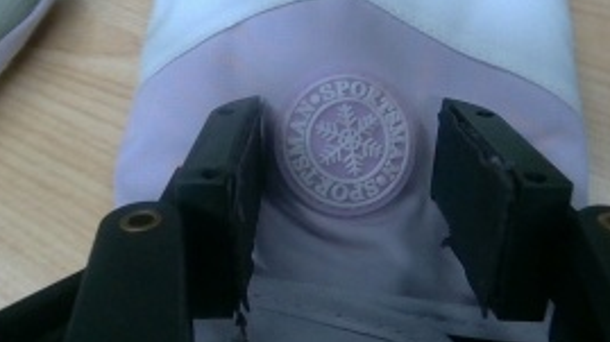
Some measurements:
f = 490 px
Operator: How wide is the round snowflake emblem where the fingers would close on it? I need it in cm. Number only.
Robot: 2.5
